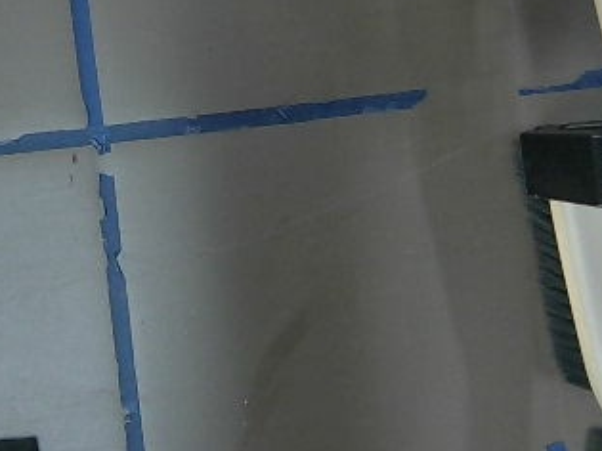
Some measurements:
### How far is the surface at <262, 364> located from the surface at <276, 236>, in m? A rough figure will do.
~0.07 m.

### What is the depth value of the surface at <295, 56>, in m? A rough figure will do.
~0.49 m.

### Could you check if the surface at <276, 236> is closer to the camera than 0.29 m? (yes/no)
No.

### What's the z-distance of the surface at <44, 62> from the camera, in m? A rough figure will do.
~0.47 m.

